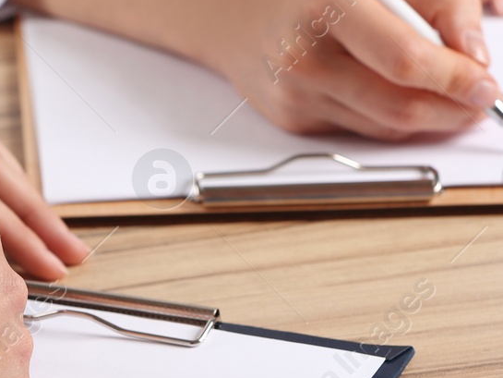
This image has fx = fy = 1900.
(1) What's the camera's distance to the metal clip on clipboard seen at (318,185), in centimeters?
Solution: 79.0
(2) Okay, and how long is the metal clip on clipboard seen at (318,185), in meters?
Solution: 0.103
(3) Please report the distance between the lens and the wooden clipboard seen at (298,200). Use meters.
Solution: 0.790
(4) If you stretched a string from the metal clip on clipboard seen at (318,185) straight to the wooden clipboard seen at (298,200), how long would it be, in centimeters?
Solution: 1.1
